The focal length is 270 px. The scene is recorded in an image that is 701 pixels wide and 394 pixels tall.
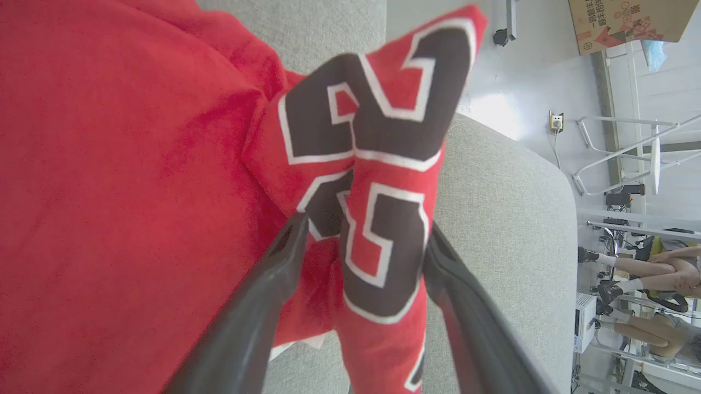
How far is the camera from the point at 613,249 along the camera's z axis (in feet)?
7.255

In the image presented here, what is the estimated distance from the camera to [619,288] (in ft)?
6.586

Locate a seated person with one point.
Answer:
(646, 273)

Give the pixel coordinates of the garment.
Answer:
(126,181)
